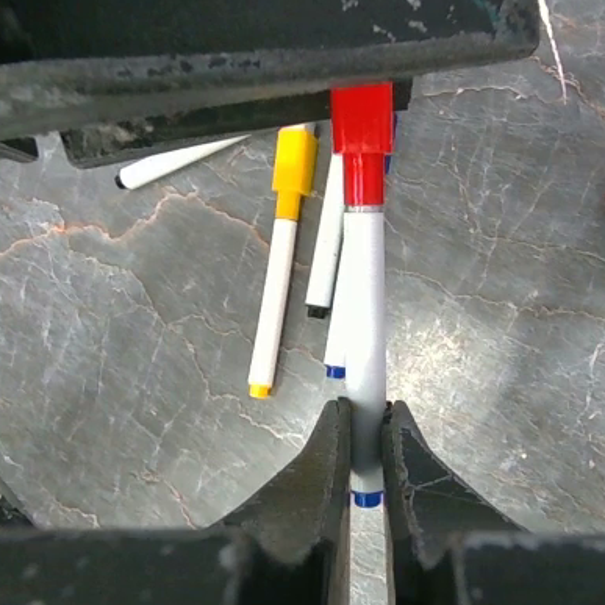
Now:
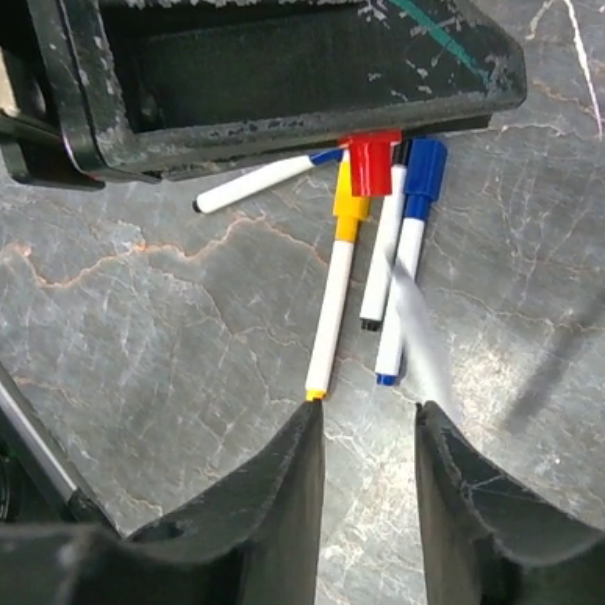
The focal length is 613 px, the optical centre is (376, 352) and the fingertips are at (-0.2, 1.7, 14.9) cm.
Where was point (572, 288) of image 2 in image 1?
[537, 268]
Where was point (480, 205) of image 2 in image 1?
[435, 177]
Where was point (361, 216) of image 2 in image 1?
[304, 191]
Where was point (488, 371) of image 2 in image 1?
[447, 360]
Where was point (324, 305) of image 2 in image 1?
[266, 291]
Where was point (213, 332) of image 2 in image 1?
[145, 322]
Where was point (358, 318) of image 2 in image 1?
[304, 304]
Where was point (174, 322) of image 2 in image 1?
[101, 312]
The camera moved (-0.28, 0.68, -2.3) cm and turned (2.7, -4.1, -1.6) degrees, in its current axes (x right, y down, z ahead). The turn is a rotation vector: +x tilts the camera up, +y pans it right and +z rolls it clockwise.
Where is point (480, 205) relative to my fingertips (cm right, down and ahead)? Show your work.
Same point in image 1: (435, 177)
Lens distortion: small
With the camera's turn undone = (435, 177) rotated by (-2.7, 4.1, 1.6) degrees = (483, 209)
Shift in y = 209 - 205 = 4 px, too small to triangulate
Depth ≈ 25.4 cm
Right of the camera = (x - centre x) · depth / focal length = (480 - 376) · 25.4 / 613 = 4.3 cm
Down from the camera = (y - centre y) · depth / focal length = (205 - 352) · 25.4 / 613 = -6.1 cm
From the fingertips = (right, down, depth) - fingertips = (4.3, -6.1, 25.4) - (-0.2, 1.7, 14.9) = (4.5, -7.8, 10.5) cm
Between the fingers? no
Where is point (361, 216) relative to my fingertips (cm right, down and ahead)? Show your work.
Same point in image 1: (304, 191)
Lens distortion: small
With the camera's turn undone = (304, 191) rotated by (-2.7, 4.1, 1.6) degrees = (353, 221)
Shift in x = 353 - 361 = -8 px, too small to triangulate
Depth ≈ 27.0 cm
Right of the camera = (x - centre x) · depth / focal length = (361 - 376) · 27.0 / 613 = -0.7 cm
Down from the camera = (y - centre y) · depth / focal length = (216 - 352) · 27.0 / 613 = -6.0 cm
From the fingertips = (right, down, depth) - fingertips = (-0.7, -6.0, 27.0) - (-0.2, 1.7, 14.9) = (-0.5, -7.7, 12.1) cm
Between the fingers? no
